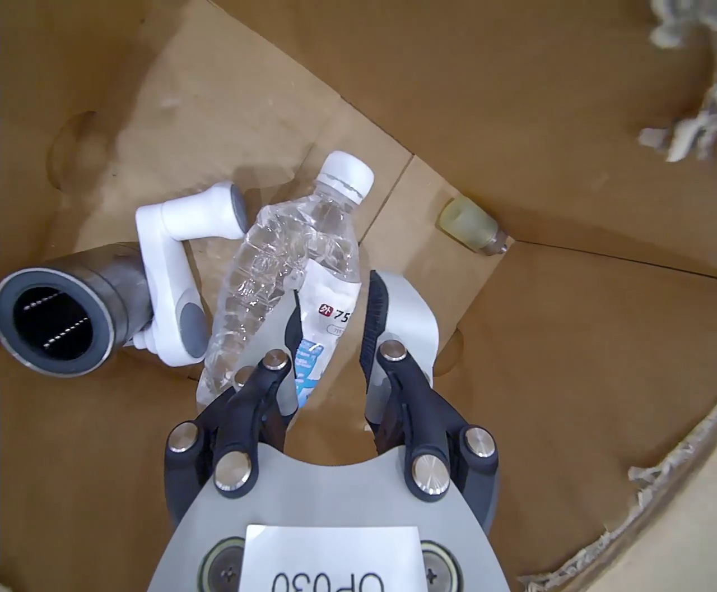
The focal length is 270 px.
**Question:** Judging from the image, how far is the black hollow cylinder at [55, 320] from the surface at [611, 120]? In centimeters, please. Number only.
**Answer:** 22.8

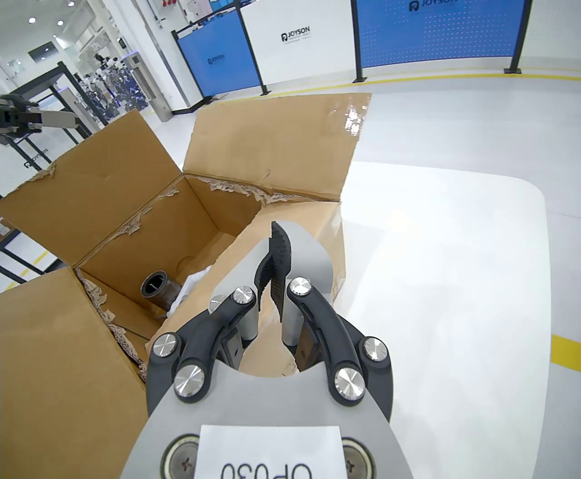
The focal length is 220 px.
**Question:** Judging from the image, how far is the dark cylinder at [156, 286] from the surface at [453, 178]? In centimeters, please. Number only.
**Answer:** 58.5

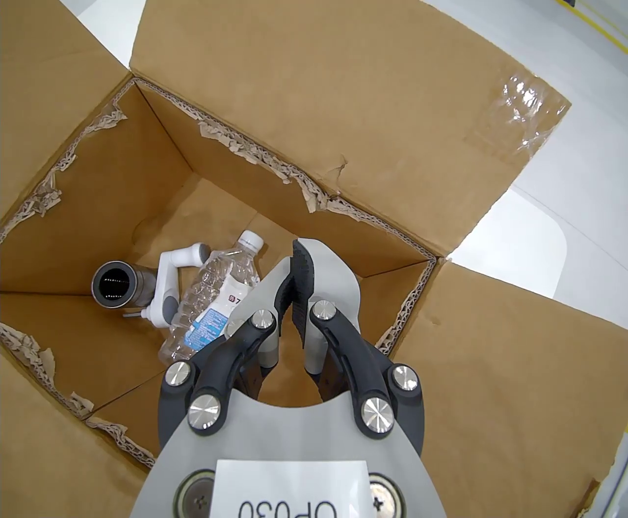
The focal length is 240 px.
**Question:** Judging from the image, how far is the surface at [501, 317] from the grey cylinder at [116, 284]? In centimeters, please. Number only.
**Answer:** 34.9

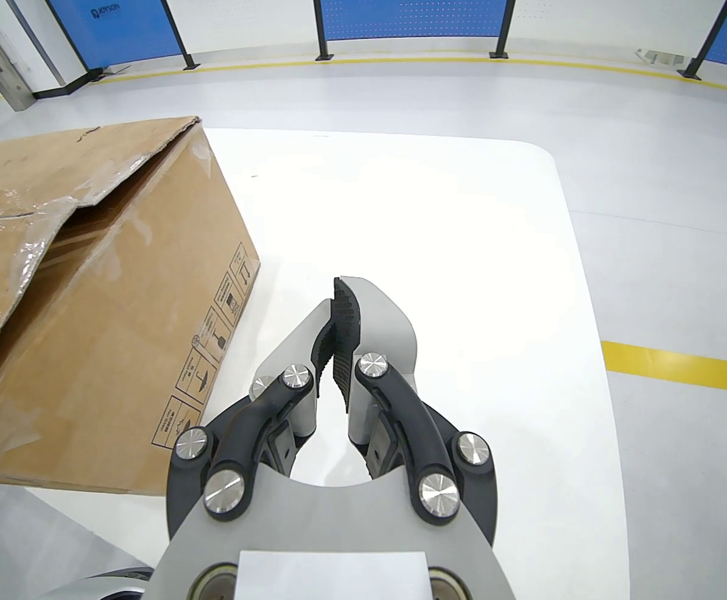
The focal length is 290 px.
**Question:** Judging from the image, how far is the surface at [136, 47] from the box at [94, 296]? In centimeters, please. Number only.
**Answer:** 405.8

